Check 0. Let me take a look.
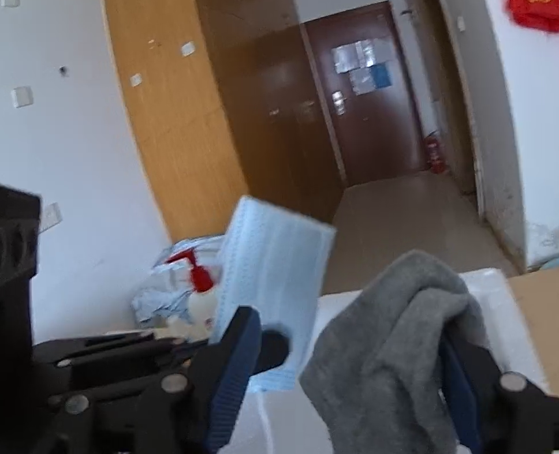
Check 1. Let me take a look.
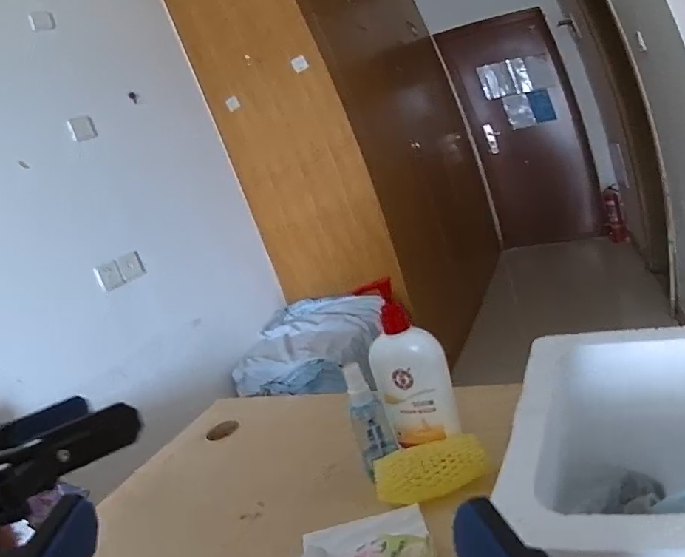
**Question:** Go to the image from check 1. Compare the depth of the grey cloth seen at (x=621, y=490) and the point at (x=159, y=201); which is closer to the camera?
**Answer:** The grey cloth seen at (x=621, y=490) is in front.

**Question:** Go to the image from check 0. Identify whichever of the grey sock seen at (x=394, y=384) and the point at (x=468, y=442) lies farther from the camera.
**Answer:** The grey sock seen at (x=394, y=384), it's more distant.

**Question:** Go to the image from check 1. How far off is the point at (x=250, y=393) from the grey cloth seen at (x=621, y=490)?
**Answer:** About 1443 mm.

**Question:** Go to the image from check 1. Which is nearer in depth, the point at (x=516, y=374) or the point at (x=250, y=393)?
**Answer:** That would be the point at (x=250, y=393).

